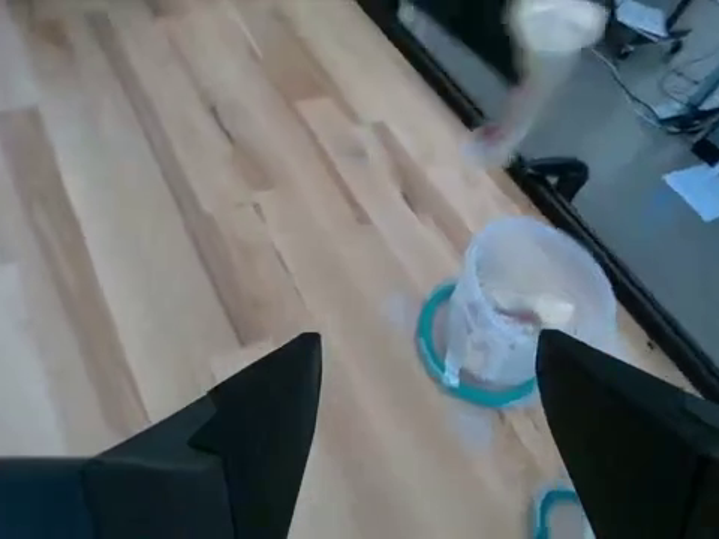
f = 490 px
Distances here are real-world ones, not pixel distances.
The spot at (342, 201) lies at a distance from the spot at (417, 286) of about 10.4 centimetres.
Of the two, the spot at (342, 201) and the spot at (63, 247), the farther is the spot at (342, 201).
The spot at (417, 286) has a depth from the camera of 39.9 centimetres.
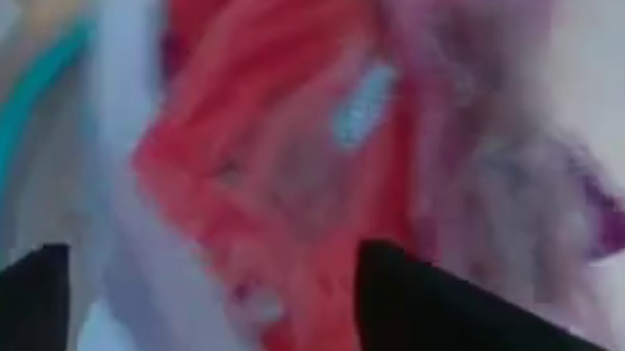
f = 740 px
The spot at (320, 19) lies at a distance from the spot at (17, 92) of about 7.4 centimetres.
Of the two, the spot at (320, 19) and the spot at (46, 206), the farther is the spot at (46, 206).
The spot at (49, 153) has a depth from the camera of 16.5 centimetres.
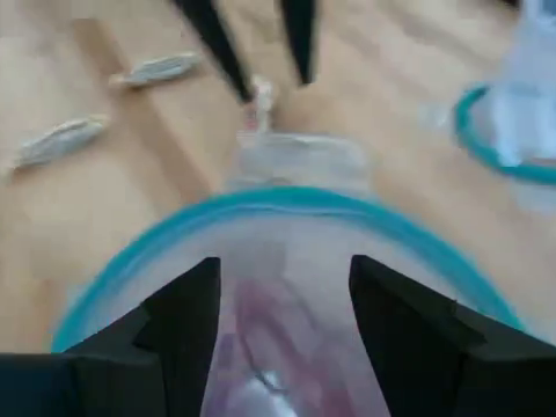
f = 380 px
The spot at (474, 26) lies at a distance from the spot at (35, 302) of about 46.0 centimetres.
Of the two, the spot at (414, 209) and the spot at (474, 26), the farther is the spot at (474, 26).
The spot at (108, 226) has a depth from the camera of 23.5 centimetres.
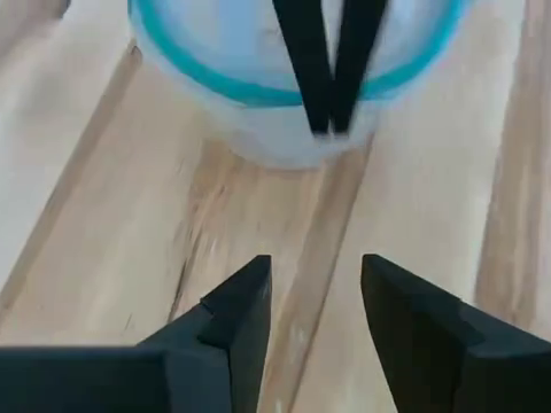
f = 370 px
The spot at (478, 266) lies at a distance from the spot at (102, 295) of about 20.1 centimetres.
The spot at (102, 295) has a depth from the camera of 19.3 centimetres.
